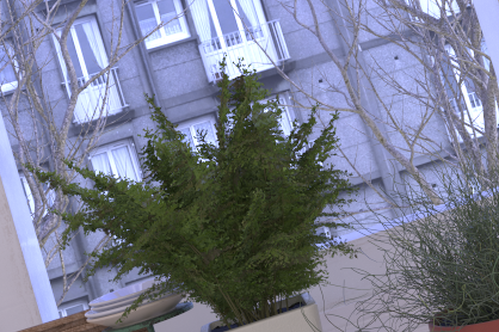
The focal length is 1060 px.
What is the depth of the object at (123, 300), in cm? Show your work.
Edges: (93, 324), (175, 292)
Physical size ≈ 13.2 cm
Apparent size = √((175 − 93)² + (324 − 292)²) = 88 px
Depth = focal length × physical size ÷ apparent size = 1060 × 13.2 ÷ 88 = 159.0 cm
